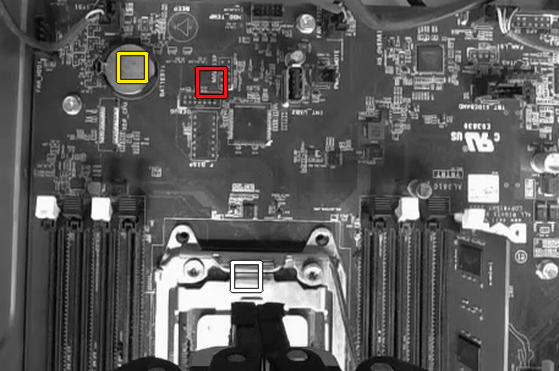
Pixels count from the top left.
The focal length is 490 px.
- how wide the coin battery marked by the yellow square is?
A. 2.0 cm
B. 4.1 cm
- A.
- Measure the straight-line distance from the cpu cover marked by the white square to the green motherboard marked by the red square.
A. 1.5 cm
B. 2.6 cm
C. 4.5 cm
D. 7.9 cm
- D.
